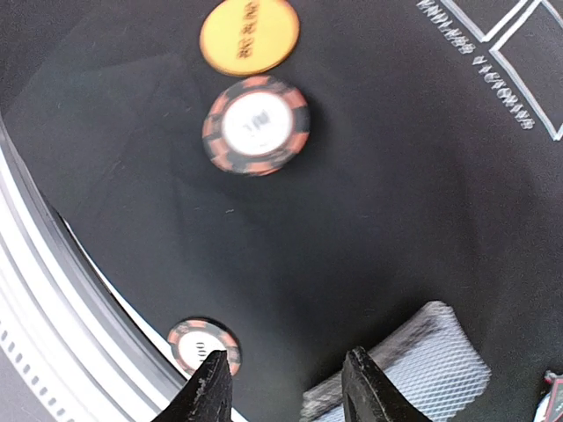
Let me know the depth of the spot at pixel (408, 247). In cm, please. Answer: 13.9 cm.
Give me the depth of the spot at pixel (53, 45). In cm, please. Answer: 14.4 cm.
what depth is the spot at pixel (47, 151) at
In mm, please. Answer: 146 mm.
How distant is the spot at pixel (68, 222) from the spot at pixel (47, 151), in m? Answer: 0.049 m.
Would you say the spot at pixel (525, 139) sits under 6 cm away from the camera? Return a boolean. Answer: False
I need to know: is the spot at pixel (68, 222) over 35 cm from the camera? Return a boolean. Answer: False
